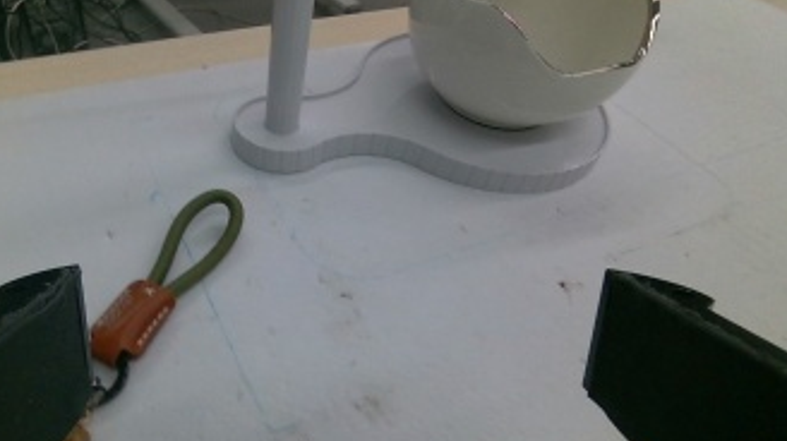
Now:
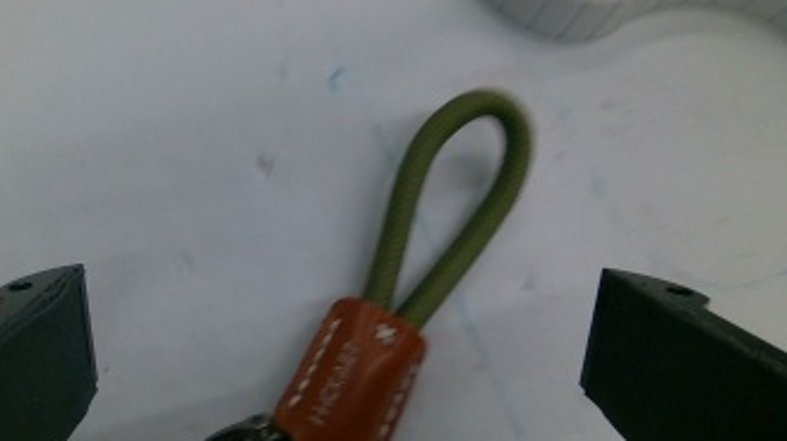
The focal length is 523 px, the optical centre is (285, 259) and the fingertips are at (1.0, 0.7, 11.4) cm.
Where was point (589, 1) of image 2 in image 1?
[281, 150]
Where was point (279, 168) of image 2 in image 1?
[118, 236]
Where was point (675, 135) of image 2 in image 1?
[342, 212]
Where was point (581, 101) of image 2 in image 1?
[289, 199]
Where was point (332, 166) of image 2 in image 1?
[144, 232]
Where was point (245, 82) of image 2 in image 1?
[105, 200]
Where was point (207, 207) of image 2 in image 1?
[77, 254]
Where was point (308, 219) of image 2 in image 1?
[128, 255]
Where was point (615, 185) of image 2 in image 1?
[303, 235]
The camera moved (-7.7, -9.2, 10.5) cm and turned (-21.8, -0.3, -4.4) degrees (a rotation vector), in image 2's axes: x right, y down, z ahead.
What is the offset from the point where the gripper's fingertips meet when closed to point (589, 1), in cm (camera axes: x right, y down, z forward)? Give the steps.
Match in image 1: (281, 150)
Lens distortion: small
Corrected for the turn = (281, 150) rotated by (21.8, 0.3, 4.4) degrees = (302, -88)
Shift in x = 302 - 589 = -287 px
Pixels from centre = 302 - 285 = 17 px
Depth = (focal length * move right - pixels from centre * move ahead) / shift = (523 * (-7.7) - 17 * 10.5) / (-287) = (-4027.1 - 178.5) / (-287) = -4205.6 / (-287) = 14.7 cm
Right of the camera ≈ 8.6 cm
Down from the camera ≈ -7.4 cm
From the fingertips = (right, down, depth) - fingertips = (8.6, -7.4, 14.7) - (1.0, 0.7, 11.4) = (7.6, -8.1, 3.3) cm
Between the fingers? no
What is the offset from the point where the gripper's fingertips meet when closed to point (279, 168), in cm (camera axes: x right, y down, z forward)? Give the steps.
Match in image 1: (118, 236)
Lens distortion: small
Corrected for the turn = (118, 236) rotated by (21.8, 0.3, 4.4) degrees = (115, 8)
Shift in x = 115 - 279 = -164 px
Pixels from centre = 115 - 285 = -170 px
Depth = (focal length * move right - pixels from centre * move ahead) / shift = (523 * (-7.7) - (-170) * 10.5) / (-164) = (-4027.1 - (-1785)) / (-164) = -2242.1 / (-164) = 13.7 cm
Right of the camera = (x - centre x) * depth / focal length = (279 - 285) * 13.7 / 523 = -0.2 cm
Down from the camera = (y - centre y) * depth / focal length = (168 - 259) * 13.7 / 523 = -2.4 cm
From the fingertips = (right, down, depth) - fingertips = (-0.2, -2.4, 13.7) - (1.0, 0.7, 11.4) = (-1.2, -3.1, 2.3) cm
Between the fingers? no
